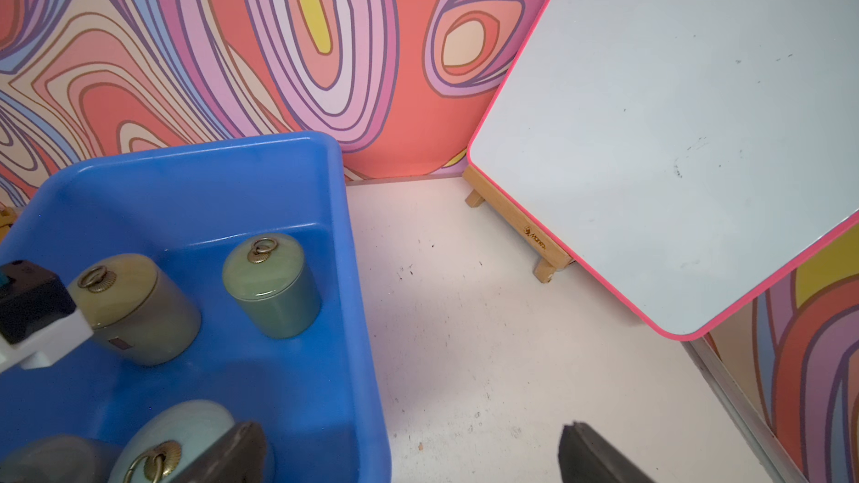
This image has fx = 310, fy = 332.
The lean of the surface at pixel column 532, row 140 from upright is 31 deg.
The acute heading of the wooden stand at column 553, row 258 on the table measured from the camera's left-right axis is 57 deg.
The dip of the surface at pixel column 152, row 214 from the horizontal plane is 85 deg.
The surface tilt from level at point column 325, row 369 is 2 deg.
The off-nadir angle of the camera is 44 deg.
